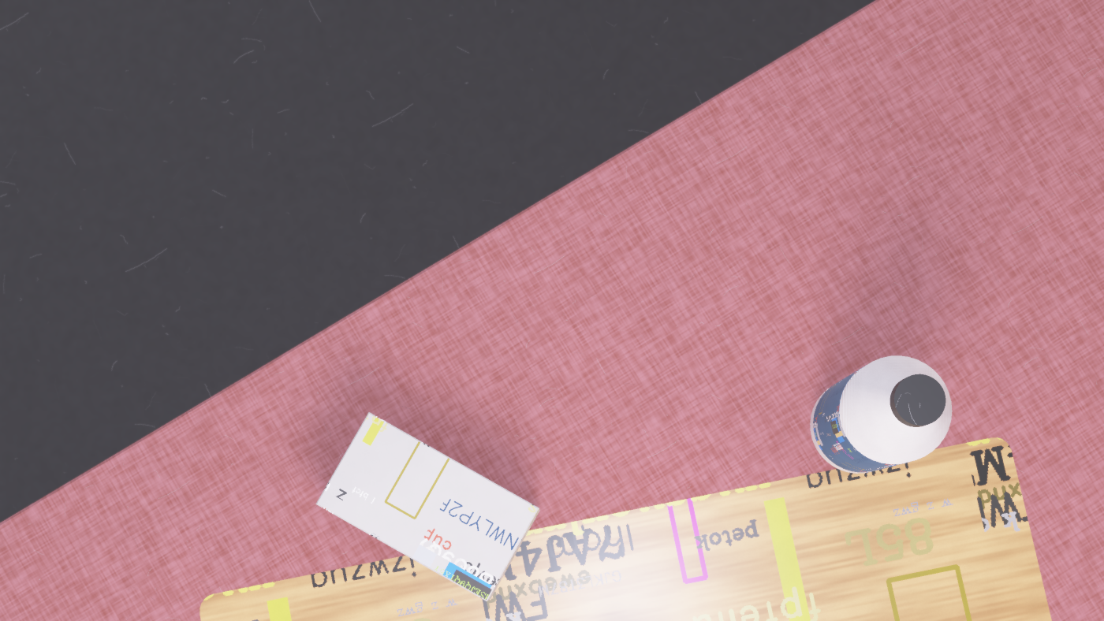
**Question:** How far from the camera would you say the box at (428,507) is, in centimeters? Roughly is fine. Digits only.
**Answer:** 113

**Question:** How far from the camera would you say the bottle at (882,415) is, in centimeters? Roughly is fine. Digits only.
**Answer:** 103

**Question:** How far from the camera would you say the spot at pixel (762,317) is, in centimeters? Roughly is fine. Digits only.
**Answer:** 122

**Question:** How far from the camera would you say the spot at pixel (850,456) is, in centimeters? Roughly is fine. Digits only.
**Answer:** 112

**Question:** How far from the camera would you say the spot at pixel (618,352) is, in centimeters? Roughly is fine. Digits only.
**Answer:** 121

